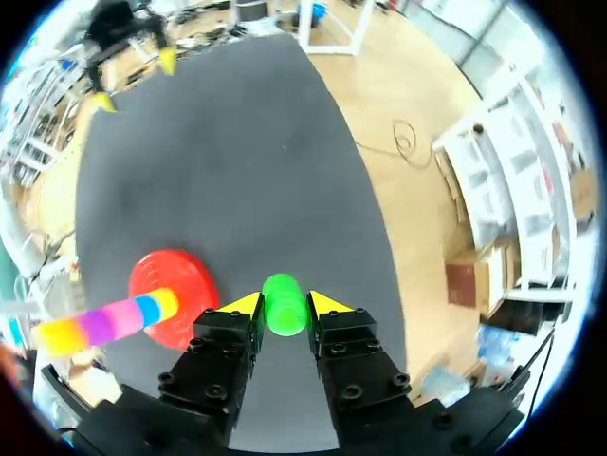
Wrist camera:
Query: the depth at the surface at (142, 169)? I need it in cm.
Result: 31.0 centimetres.
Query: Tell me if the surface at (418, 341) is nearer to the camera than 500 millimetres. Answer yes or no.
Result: no
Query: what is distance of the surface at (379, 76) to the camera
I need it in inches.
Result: Roughly 48.8 inches from the viewpoint.
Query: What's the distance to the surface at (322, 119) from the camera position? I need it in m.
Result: Somewhere near 0.324 metres.
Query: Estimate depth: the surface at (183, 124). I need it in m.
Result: Its depth is about 0.322 metres.
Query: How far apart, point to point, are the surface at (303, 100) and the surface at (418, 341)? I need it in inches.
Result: Approximately 60.5 inches.
